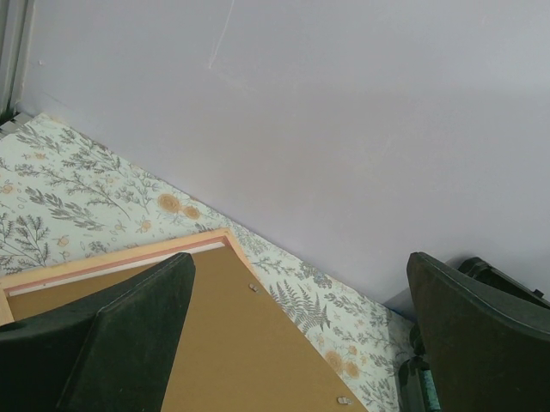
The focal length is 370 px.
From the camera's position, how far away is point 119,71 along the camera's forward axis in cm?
54.5

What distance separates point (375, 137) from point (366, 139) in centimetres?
1.3

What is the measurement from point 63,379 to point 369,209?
0.598m

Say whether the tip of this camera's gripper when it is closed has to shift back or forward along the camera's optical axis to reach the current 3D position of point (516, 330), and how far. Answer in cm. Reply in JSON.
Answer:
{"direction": "back", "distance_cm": 8.0}

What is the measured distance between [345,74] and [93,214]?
0.406 meters

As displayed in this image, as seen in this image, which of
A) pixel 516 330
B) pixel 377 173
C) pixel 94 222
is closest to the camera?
pixel 516 330

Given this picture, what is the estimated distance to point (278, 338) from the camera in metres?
0.516

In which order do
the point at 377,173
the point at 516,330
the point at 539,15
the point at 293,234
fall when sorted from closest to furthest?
the point at 516,330, the point at 539,15, the point at 377,173, the point at 293,234

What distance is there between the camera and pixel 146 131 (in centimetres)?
60.4

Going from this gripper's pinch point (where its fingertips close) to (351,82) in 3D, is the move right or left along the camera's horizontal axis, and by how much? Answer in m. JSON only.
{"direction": "right", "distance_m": 0.093}

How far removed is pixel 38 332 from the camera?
69 mm

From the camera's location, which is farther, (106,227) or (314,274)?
(314,274)

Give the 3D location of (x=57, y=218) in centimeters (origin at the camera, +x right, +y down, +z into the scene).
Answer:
(-29.0, 1.7, 51.9)

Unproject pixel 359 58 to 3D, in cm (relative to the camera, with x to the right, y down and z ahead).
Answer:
(11.1, -19.2, 47.4)

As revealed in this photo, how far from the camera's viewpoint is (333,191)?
0.621 m

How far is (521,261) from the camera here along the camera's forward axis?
657 millimetres

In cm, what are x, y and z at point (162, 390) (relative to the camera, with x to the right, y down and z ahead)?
(-3.5, 5.9, 11.9)

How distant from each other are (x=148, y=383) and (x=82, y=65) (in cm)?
55.9

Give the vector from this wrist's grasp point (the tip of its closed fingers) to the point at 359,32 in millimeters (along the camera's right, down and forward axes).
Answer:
(95, -238, 305)

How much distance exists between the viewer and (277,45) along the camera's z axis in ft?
1.586

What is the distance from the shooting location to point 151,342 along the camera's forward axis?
0.361ft

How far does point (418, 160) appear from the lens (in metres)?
0.556

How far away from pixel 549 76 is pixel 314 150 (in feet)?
1.086

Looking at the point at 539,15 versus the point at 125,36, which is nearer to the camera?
the point at 539,15

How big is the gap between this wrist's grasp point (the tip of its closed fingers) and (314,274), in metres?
0.595

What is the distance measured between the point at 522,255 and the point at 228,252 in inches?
21.14

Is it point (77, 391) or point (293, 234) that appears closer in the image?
point (77, 391)
